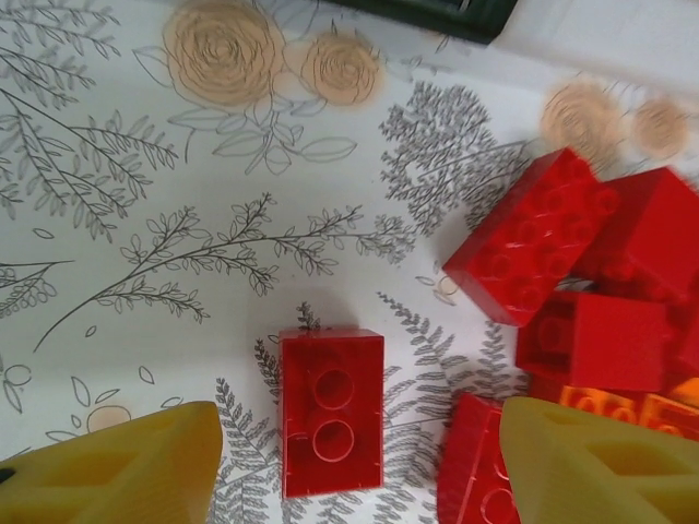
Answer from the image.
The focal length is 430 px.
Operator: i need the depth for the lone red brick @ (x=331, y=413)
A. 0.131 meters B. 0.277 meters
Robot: A
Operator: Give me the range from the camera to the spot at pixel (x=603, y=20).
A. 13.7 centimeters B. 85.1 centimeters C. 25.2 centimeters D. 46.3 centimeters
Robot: A
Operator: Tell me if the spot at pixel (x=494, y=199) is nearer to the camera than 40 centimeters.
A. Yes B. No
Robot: A
